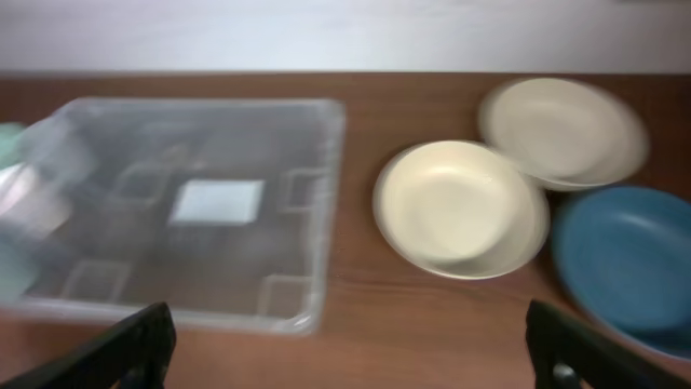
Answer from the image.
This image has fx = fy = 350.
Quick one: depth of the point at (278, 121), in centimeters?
47.6 cm

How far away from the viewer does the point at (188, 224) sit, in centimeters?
51.6 cm

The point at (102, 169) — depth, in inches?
21.0 in

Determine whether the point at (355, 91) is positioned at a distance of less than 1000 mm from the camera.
yes

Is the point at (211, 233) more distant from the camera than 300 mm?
yes

